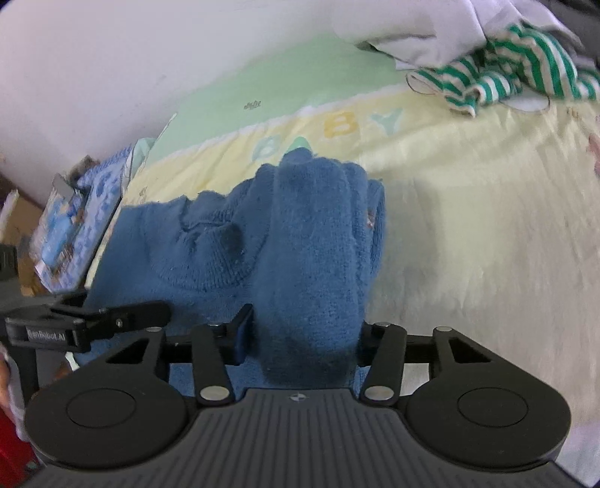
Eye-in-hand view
Of the two, the spot at pixel (289,23) and the spot at pixel (122,250), the one nearest the camera is the spot at pixel (122,250).
The distance separating the spot at pixel (122,250) and the spot at pixel (169,305) is roughly 7.7 cm.
The estimated depth of the spot at pixel (204,286) from the camera is 17.0 cm.
The range from the camera to the spot at pixel (416,304) is 15.0 cm.
Checking the spot at pixel (169,305) against the spot at pixel (181,123), the one with less depth is the spot at pixel (169,305).
The spot at pixel (436,219) sits 16.8 cm from the camera.
Straight-line distance, the spot at pixel (416,304) to the spot at pixel (204,286): 13.0 cm.
